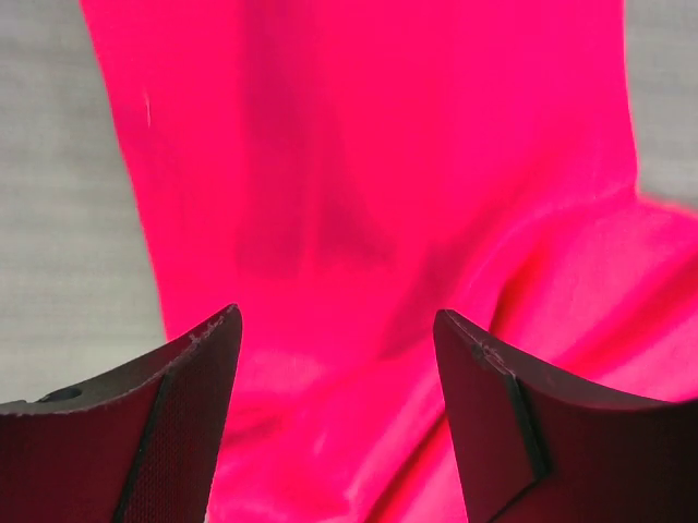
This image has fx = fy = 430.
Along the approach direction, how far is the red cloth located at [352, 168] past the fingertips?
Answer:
Roughly 0.042 m.
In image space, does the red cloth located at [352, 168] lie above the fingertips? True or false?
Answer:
True.
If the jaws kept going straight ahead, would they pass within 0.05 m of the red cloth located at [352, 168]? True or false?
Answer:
True.
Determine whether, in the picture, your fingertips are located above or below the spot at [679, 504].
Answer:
Above.
